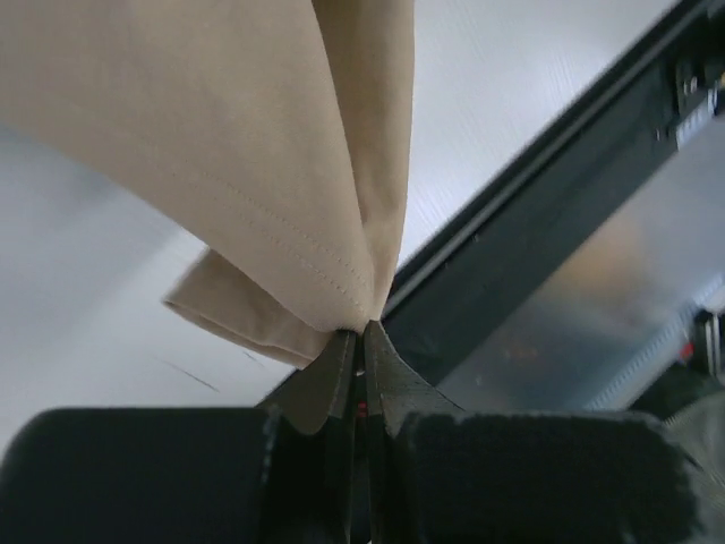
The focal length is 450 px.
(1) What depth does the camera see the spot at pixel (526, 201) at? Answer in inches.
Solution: around 17.4 in
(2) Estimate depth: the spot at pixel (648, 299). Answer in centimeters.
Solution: around 65.1 cm
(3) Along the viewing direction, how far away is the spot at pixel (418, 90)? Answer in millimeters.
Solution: around 337 mm
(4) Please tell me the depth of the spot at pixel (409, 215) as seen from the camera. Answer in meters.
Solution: around 0.386 m
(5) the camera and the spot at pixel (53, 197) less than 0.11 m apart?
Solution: nope
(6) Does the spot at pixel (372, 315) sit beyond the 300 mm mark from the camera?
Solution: nope
